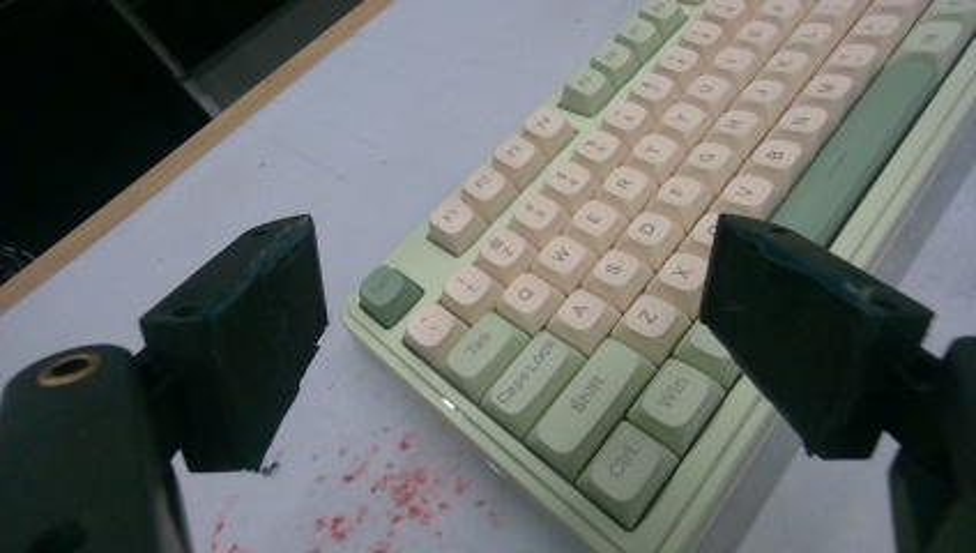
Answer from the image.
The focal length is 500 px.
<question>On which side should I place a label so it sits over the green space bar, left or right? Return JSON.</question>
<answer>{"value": "right"}</answer>
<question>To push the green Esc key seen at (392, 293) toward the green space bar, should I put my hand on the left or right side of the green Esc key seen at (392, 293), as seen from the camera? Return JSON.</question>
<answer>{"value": "left"}</answer>
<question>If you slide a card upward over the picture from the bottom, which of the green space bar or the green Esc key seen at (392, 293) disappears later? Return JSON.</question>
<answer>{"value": "the green space bar"}</answer>
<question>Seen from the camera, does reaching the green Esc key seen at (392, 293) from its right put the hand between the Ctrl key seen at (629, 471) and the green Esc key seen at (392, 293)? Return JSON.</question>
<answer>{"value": "yes"}</answer>
